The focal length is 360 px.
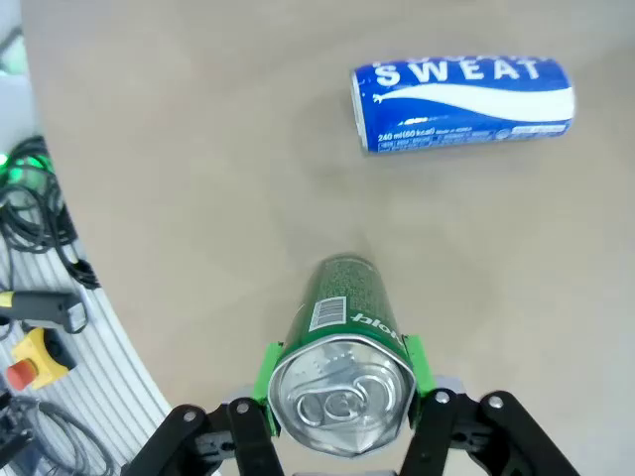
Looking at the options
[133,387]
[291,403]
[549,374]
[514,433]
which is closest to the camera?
[514,433]

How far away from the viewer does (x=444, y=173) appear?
225mm

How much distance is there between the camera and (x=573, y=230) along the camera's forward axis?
0.222m

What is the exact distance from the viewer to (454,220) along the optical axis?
0.231m

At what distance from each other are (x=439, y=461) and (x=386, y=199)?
0.583ft

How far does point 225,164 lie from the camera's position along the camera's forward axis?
237mm

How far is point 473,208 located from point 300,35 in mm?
167

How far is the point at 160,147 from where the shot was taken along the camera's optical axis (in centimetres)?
23.9

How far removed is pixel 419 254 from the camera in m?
0.237

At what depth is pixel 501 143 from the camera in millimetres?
217

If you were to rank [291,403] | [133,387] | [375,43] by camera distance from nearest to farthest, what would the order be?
[291,403] → [375,43] → [133,387]

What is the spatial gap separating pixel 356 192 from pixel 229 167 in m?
0.088

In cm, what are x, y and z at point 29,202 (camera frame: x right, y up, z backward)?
(-37.1, 5.3, -35.6)

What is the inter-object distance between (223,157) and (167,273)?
98 millimetres

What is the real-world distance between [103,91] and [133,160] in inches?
2.63

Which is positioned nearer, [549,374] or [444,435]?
[444,435]

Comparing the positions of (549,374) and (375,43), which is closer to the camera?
(375,43)

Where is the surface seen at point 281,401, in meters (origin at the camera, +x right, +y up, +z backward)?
(-0.011, -0.050, -0.107)

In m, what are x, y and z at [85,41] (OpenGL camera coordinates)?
(-0.197, 0.173, -0.226)

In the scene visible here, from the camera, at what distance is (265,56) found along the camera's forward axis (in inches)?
8.67

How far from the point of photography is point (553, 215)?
0.730 ft

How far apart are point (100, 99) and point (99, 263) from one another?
0.134 meters

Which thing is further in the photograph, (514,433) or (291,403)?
(291,403)
